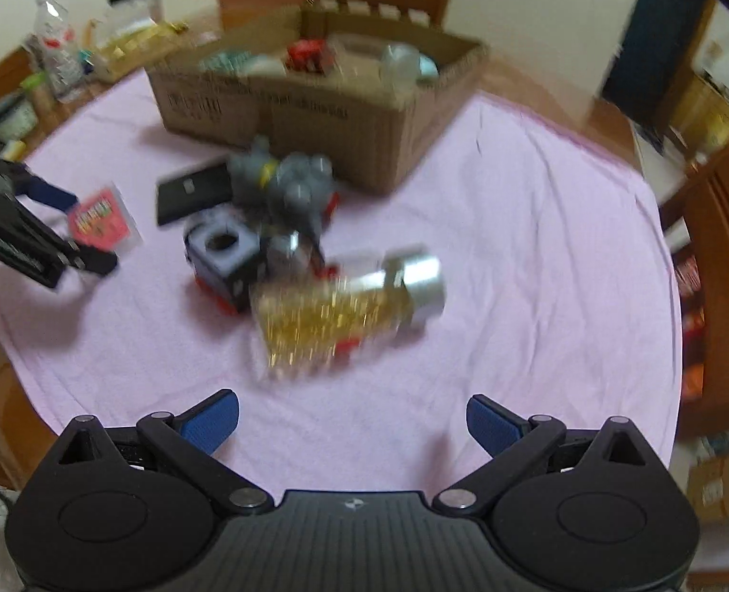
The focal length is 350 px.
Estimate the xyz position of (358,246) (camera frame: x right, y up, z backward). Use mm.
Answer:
(-4, 31, -223)

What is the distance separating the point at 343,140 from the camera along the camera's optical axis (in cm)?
21.6

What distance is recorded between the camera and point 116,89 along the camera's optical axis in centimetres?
35.3

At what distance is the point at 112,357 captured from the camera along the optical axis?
172 millimetres

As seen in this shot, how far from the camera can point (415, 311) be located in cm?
17.1

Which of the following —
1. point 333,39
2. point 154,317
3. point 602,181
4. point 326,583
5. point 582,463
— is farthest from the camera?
point 333,39

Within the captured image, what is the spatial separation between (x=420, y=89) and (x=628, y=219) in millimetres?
235

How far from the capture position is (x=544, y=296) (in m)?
0.21

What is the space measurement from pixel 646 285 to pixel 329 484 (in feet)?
0.92

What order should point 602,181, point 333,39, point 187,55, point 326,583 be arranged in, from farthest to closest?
point 333,39, point 602,181, point 187,55, point 326,583

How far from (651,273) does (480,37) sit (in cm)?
199.0

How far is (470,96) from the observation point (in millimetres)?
333

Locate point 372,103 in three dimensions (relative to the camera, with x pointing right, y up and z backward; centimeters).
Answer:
(0.5, 11.2, -18.5)

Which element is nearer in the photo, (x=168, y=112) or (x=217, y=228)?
(x=217, y=228)

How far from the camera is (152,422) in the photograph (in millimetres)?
76

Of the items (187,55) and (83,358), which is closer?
(83,358)

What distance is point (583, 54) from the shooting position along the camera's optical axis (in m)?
1.29

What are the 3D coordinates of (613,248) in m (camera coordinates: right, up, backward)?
(0.210, 0.043, -0.243)

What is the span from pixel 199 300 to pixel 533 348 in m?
0.20

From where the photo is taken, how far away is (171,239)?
0.718 feet

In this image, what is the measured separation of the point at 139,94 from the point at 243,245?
1.238ft

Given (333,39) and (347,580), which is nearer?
(347,580)

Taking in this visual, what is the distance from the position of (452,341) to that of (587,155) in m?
0.30
